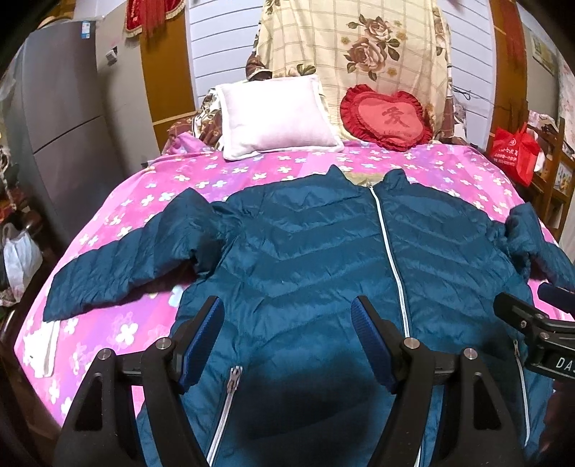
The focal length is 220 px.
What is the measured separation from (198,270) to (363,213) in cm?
28.3

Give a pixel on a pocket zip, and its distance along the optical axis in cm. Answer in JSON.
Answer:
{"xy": [230, 381], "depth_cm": 17.6}

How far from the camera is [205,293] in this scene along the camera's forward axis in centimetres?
24.8

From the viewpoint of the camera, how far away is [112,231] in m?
0.42

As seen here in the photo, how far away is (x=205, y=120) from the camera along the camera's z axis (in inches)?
31.54

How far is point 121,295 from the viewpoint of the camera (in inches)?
9.87

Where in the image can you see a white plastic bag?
(18, 259)

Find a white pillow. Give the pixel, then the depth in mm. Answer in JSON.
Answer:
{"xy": [273, 115], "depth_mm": 672}

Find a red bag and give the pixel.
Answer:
(514, 151)

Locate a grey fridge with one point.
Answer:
(54, 137)

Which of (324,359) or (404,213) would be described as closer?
(324,359)

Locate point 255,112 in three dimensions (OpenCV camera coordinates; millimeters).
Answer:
(-112, -447, 672)

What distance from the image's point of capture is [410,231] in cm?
33.2

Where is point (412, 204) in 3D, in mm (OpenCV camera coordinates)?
(242, -72, 379)

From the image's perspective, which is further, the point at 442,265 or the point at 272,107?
the point at 272,107

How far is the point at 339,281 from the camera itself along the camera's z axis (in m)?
0.26

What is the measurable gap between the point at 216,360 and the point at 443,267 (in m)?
0.32

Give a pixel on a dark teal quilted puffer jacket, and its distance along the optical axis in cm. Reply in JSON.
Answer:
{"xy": [306, 259], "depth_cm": 29.5}

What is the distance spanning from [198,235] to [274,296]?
121mm

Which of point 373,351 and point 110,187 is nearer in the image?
point 373,351

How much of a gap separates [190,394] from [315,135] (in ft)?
2.53

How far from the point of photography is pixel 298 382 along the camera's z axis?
17.2cm

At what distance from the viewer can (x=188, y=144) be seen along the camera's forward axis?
73.7 cm
